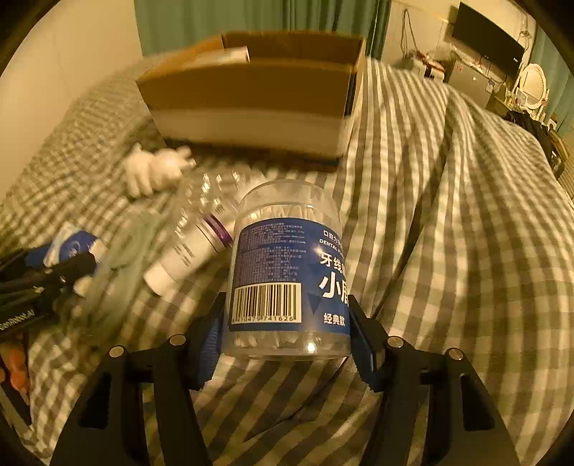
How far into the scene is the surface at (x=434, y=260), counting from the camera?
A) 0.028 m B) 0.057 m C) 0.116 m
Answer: C
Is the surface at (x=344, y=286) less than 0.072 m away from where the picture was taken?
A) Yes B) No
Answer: B
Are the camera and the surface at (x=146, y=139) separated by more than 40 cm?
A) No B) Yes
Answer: A
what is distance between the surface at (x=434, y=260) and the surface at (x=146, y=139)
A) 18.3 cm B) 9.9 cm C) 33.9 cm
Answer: C
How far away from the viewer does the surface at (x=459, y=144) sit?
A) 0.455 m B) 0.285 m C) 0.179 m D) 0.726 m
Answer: C
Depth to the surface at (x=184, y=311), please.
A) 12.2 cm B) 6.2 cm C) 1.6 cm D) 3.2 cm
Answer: A
